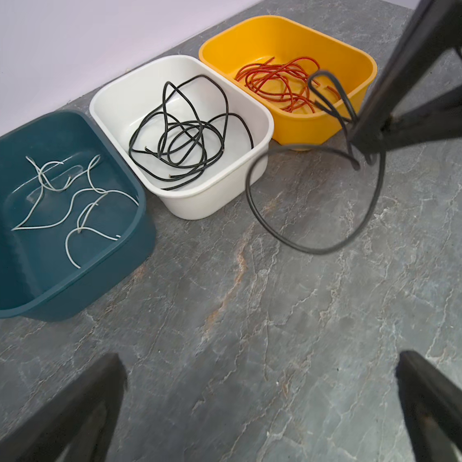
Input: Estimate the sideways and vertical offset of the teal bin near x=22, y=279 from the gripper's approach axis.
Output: The in-plane displacement from the gripper axis to the teal bin near x=22, y=279 amounts to 25.0 centimeters to the left and 10.6 centimeters down.
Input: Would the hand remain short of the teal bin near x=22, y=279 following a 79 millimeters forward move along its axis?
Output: yep
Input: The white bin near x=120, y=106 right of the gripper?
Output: nope
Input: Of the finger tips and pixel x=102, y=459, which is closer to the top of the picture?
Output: The finger tips are closer to the top edge than pixel x=102, y=459.
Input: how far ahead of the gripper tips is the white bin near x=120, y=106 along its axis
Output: Roughly 36.8 centimeters.
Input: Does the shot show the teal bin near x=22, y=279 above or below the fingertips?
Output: The teal bin near x=22, y=279 appears above the fingertips in the shot.
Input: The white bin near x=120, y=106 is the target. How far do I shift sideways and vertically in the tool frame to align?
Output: Go 19.2 centimeters to the left and 3.9 centimeters up.
